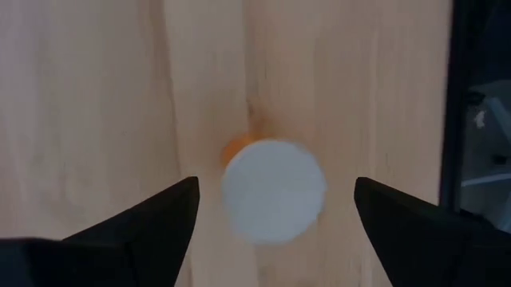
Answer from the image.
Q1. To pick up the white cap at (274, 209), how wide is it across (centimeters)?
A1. Approximately 4.5 cm.

